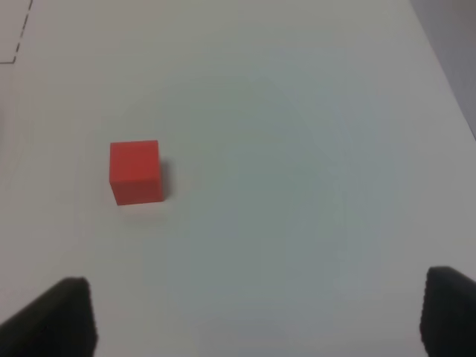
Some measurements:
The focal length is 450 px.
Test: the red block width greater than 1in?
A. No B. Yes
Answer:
B
